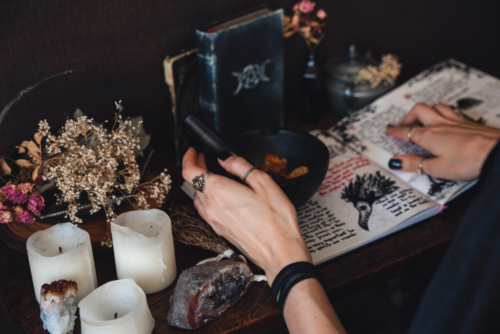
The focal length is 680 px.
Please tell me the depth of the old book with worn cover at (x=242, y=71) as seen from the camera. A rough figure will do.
100 centimetres
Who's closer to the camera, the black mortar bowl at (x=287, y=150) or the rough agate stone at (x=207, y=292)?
The rough agate stone
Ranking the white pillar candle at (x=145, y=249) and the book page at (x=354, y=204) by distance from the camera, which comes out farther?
The book page
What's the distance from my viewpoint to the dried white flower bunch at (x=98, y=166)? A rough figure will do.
85 centimetres
